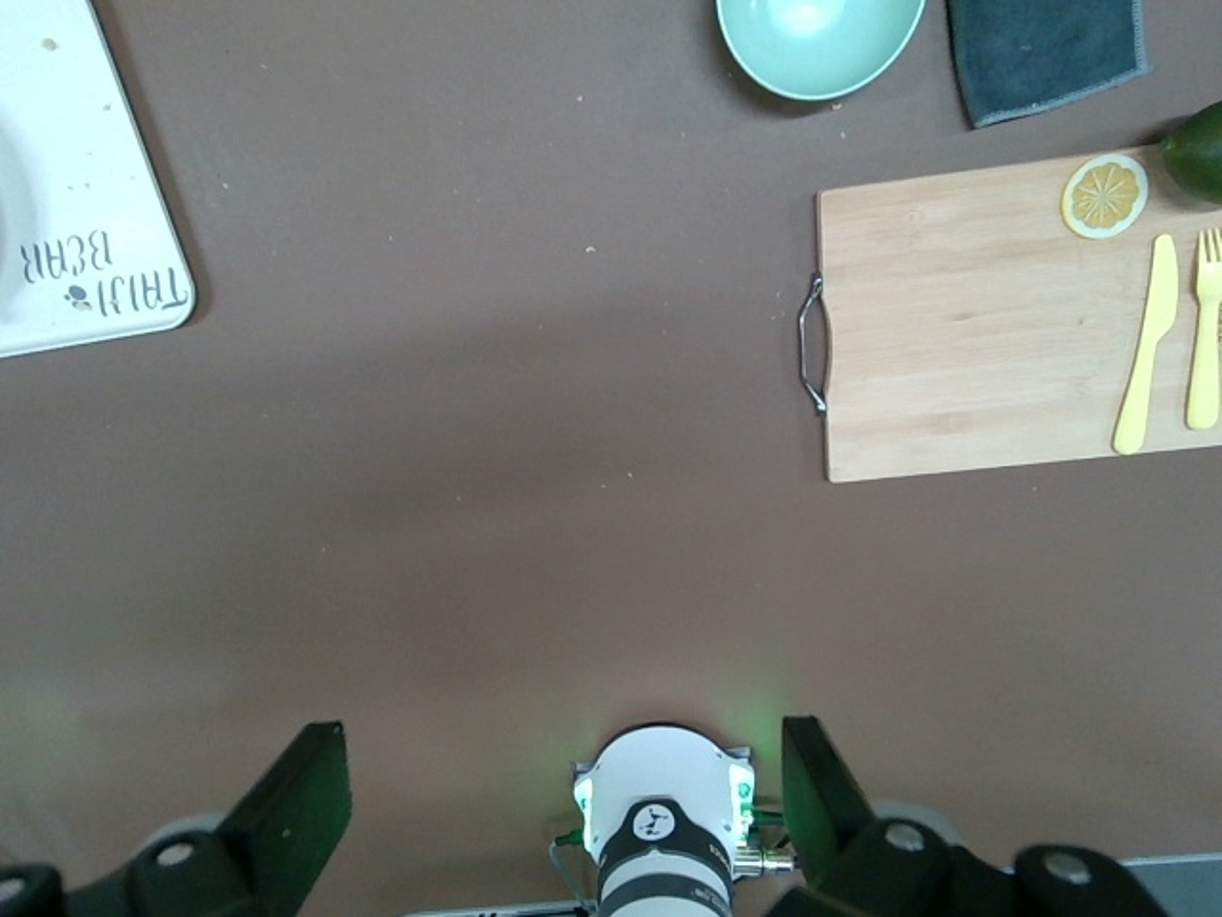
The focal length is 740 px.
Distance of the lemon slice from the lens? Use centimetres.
The lemon slice sits about 53.5 cm away.
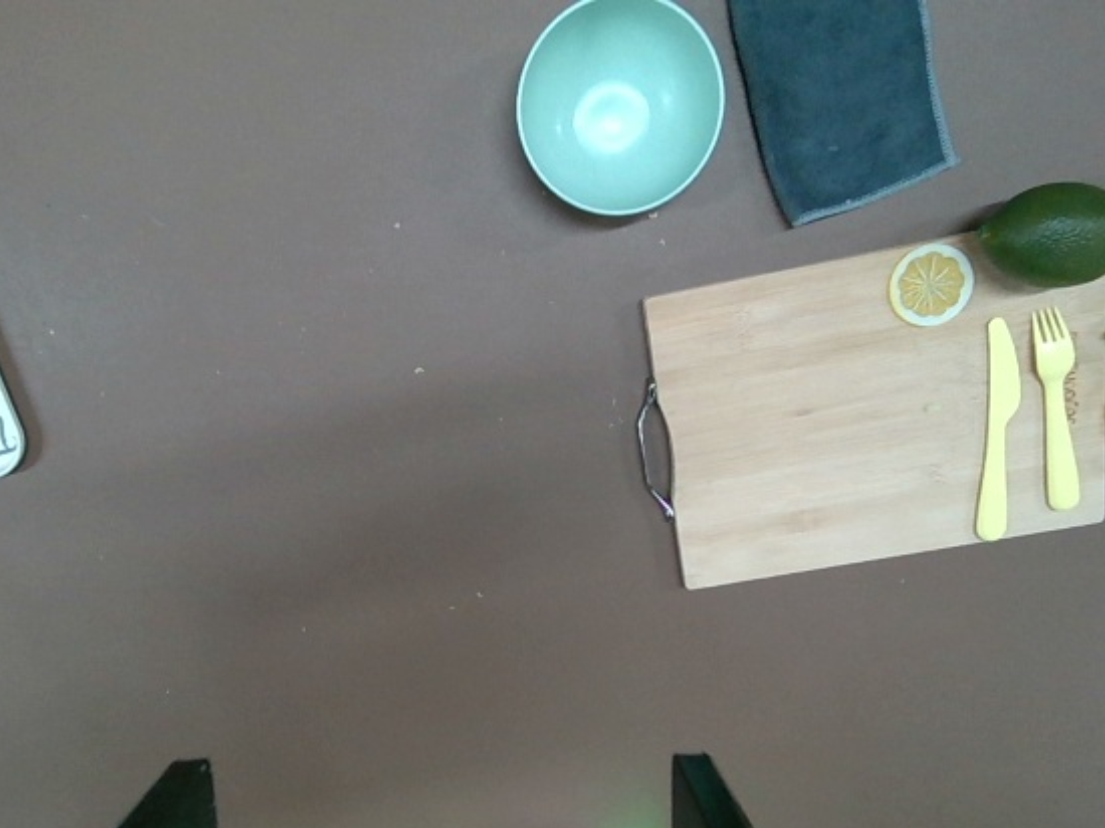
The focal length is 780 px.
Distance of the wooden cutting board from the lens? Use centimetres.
The wooden cutting board sits about 59.2 cm away.
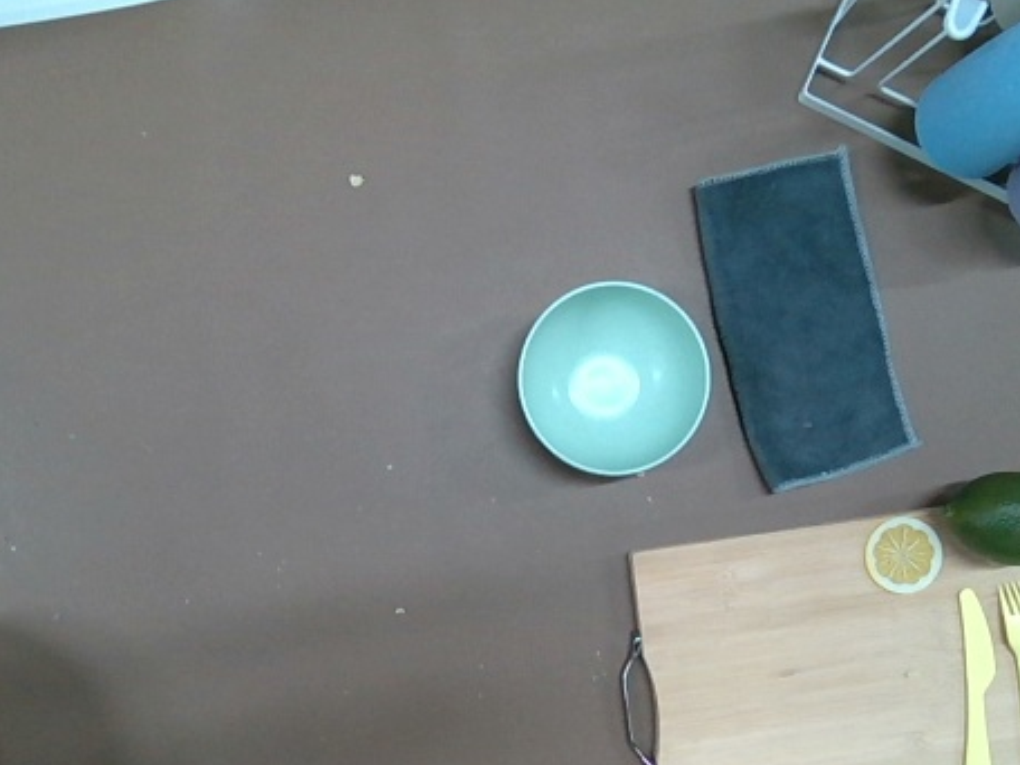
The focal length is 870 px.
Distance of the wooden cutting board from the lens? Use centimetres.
The wooden cutting board sits about 65.3 cm away.
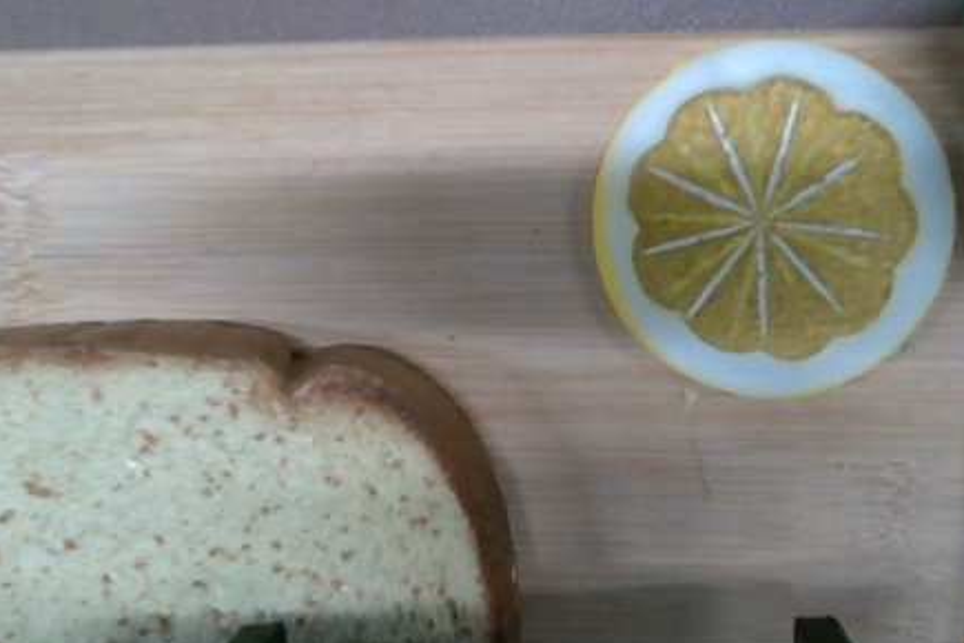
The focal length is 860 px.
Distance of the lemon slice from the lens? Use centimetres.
The lemon slice sits about 13.9 cm away.
